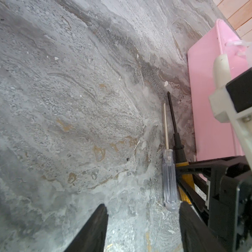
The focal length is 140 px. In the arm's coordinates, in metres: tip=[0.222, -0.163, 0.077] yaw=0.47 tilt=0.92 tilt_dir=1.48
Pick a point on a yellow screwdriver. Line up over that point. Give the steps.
Yellow screwdriver: pixel (176, 139)
Going straight down, the gripper lands at: (104, 198)
Gap right in the picture ≈ 0.106 m
Gap up in the picture ≈ 0.070 m
Picture right, in the arm's axes = (cos(yaw), sin(yaw)) = (cos(0.47), sin(0.47)) = (0.892, 0.453)
Picture up, in the arm's axes = (-sin(yaw), cos(yaw)) = (-0.453, 0.892)
Move = gap right * picture right + gap up * picture up = 0.106 * (0.892, 0.453) + 0.070 * (-0.453, 0.892) = (0.063, 0.110) m
Goal = tip + move = (0.222, -0.163) + (0.063, 0.110) = (0.285, -0.053) m
Distance to move = sqrt(0.063^2 + 0.110^2) = 0.127 m
Lined up already (within 0.02 m)? 0.127 >= 0.02, so no
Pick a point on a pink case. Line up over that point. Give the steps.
Pink case: pixel (207, 87)
Going straight down, the gripper lands at: (104, 198)
Gap right in the picture ≈ 0.152 m
Gap up in the picture ≈ 0.153 m
Picture right, in the arm's axes = (cos(yaw), sin(yaw)) = (cos(0.47), sin(0.47)) = (0.892, 0.453)
Picture up, in the arm's axes = (-sin(yaw), cos(yaw)) = (-0.453, 0.892)
Move = gap right * picture right + gap up * picture up = 0.152 * (0.892, 0.453) + 0.153 * (-0.453, 0.892) = (0.066, 0.205) m
Goal = tip + move = (0.222, -0.163) + (0.066, 0.205) = (0.288, 0.042) m
Distance to move = sqrt(0.066^2 + 0.205^2) = 0.215 m
Lined up already (within 0.02 m)? 0.215 >= 0.02, so no
